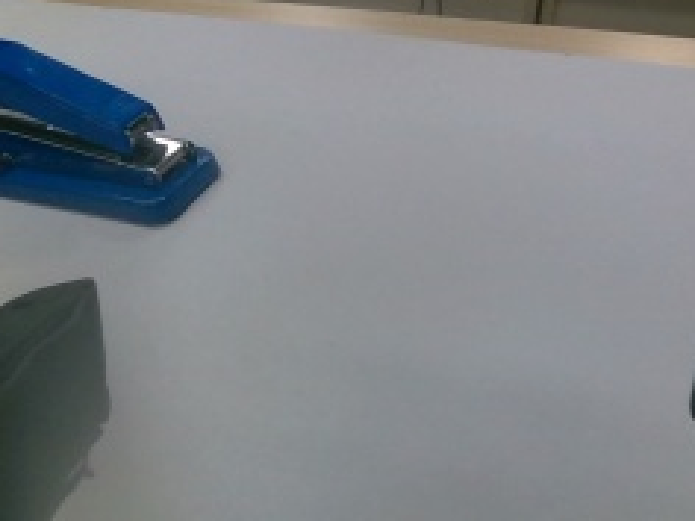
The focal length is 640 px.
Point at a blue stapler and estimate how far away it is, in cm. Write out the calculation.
Location: (57, 142)
Opposite edges: (50, 205), (77, 72)
Size in pixels = √((77 − 50)² + (205 − 72)²) = 136 px
Physical size ≈ 5.7 cm
Distance = focal length × physical size ÷ size in pixels = 640 × 5.7 ÷ 136 = 26.8 cm
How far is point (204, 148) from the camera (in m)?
0.290
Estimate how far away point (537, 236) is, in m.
0.244
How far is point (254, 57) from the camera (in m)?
0.391
